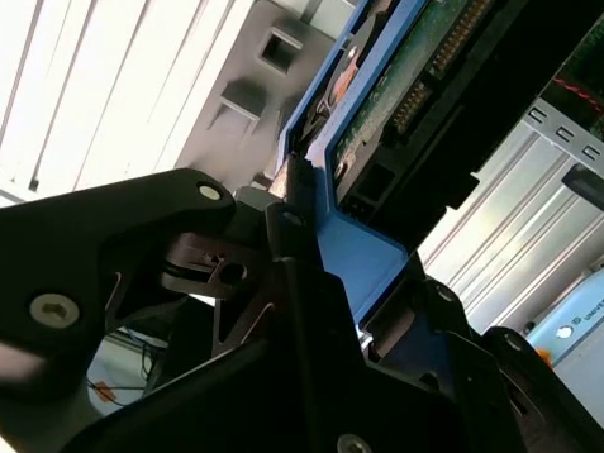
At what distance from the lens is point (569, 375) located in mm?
574

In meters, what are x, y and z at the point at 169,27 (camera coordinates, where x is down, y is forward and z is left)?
(-0.170, 0.435, 0.114)

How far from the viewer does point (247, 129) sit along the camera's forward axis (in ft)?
1.514

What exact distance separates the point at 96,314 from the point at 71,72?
17.69 inches

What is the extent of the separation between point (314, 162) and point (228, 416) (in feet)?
0.354

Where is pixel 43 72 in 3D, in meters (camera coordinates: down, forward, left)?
(-0.138, 0.456, 0.232)

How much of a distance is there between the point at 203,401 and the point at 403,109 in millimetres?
87

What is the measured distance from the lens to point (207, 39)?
1.442 ft

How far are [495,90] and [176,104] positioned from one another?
395 millimetres

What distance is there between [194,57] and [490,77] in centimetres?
37.8

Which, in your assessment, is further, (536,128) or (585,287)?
(585,287)

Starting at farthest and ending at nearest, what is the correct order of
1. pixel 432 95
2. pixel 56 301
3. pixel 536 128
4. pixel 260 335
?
pixel 536 128, pixel 432 95, pixel 260 335, pixel 56 301

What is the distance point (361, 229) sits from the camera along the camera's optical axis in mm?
129

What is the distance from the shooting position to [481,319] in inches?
22.73

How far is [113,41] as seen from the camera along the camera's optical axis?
44.2 centimetres

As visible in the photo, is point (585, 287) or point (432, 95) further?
point (585, 287)

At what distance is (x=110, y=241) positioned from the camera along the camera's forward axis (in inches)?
3.38

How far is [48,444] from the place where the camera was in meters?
0.064

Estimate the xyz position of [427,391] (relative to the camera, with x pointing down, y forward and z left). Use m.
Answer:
(0.030, 0.089, -0.023)

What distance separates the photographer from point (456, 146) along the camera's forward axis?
0.403 ft

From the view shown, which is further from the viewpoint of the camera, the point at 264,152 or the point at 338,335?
the point at 264,152

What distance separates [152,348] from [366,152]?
1.374 meters

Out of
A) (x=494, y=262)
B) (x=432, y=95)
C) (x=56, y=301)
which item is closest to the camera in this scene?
(x=56, y=301)
